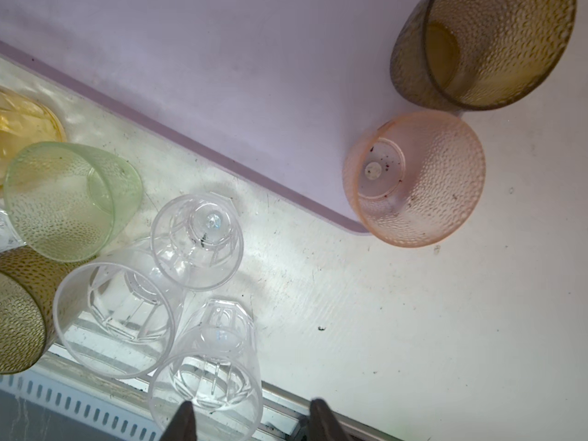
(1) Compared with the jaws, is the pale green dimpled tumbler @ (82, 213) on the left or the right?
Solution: Pretty sure it's left.
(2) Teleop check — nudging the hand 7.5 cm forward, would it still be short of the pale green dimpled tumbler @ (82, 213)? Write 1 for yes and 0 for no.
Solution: 1
